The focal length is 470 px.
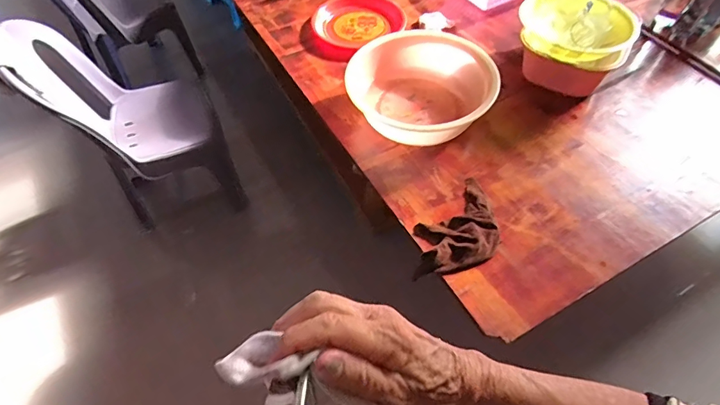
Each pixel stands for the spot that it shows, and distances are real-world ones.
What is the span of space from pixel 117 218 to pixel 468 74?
4.015ft

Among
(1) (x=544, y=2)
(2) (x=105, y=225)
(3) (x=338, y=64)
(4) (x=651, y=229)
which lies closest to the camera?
(4) (x=651, y=229)

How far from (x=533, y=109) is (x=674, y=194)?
13.04 inches

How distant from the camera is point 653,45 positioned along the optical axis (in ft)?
3.923

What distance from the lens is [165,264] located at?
161.9 cm

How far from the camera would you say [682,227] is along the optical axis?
0.893 meters

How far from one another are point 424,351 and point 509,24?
45.45 inches

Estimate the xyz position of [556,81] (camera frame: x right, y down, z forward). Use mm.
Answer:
(449, -276, 1064)

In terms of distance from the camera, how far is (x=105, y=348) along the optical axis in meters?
1.337

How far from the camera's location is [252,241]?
1.776 metres

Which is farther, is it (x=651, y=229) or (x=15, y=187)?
(x=15, y=187)

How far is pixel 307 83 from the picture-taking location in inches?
45.42

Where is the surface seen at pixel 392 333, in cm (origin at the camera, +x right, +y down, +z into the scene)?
(1.9, 7.7, 27.3)

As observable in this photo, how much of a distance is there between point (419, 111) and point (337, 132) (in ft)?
0.639

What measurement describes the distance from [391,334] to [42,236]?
1553 mm

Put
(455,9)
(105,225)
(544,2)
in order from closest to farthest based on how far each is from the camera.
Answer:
(544,2) → (455,9) → (105,225)

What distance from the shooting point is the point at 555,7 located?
3.454 feet

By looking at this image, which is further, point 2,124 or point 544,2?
point 2,124

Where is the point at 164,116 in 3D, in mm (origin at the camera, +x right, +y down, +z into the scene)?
(-580, -256, 1381)

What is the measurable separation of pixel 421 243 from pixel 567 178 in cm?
32.7

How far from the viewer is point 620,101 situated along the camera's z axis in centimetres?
111.7

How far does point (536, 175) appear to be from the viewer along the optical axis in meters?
0.962

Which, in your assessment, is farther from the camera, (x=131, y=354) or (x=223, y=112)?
(x=223, y=112)
